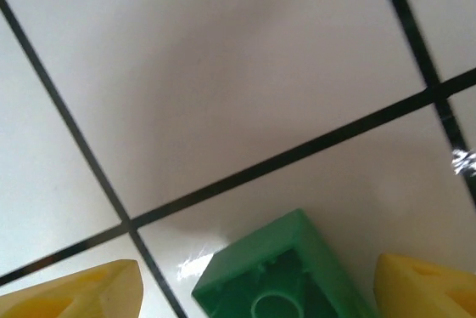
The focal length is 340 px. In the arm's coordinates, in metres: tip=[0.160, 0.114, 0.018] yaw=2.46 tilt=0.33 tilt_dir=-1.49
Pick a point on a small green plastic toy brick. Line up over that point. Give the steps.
Small green plastic toy brick: at (288, 284)
Spot straight below the gripper: (256, 275)
Offset right in the image: about 0.010 m
Offset up in the image: about 0.003 m
Image right, in the arm's axes = (cos(yaw), sin(yaw)) = (cos(2.46), sin(2.46)) = (-0.777, 0.630)
Image up, in the arm's axes = (-sin(yaw), cos(yaw)) = (-0.630, -0.777)
Move = offset right * image right + offset up * image up = 0.010 * (-0.777, 0.630) + 0.003 * (-0.630, -0.777) = (-0.010, 0.004) m
Target = tip + move = (0.160, 0.114) + (-0.010, 0.004) = (0.150, 0.118) m
Distance to move = sqrt((-0.010)^2 + 0.004^2) = 0.011 m
Lined up before the move (within 0.02 m)? 0.011 < 0.02, so yes
